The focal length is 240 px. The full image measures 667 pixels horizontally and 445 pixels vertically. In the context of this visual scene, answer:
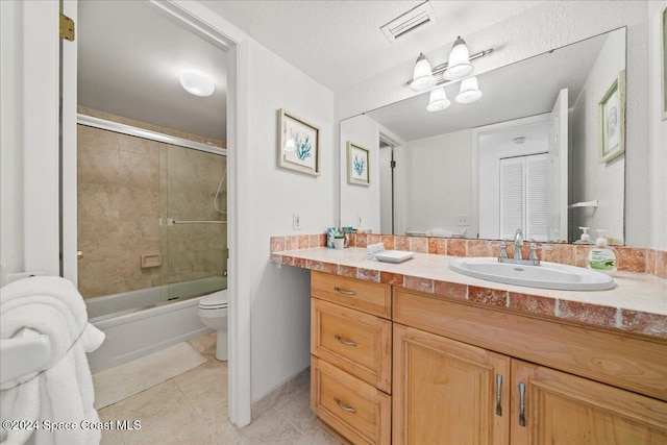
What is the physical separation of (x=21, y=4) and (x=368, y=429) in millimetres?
1875

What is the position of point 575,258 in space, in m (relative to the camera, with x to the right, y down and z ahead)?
(1.07, 0.16, 1.05)

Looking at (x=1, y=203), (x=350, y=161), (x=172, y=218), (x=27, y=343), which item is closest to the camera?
(x=27, y=343)

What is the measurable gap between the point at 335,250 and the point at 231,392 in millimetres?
980

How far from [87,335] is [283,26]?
1541mm

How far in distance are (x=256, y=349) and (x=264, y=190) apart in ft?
3.03

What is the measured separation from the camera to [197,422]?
130cm

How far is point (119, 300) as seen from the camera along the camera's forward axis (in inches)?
95.7

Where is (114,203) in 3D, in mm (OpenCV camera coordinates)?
(-2236, -191, 2426)

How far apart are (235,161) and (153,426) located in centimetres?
148

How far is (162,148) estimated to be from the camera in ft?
8.76

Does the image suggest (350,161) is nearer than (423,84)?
No

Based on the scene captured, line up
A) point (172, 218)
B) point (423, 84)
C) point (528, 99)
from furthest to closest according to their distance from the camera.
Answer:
point (172, 218) > point (423, 84) > point (528, 99)

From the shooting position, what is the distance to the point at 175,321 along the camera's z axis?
2100 mm

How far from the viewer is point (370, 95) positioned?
68.3 inches

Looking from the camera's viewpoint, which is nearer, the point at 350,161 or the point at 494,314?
the point at 494,314

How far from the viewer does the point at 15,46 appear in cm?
67

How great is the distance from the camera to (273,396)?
1.44 meters

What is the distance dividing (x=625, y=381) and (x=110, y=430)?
2.12 m

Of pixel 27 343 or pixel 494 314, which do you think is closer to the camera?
pixel 27 343

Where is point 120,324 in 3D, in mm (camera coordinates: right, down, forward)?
(-1592, 763, 1777)

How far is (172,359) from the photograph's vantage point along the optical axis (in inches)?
73.7

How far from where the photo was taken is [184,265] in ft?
9.61
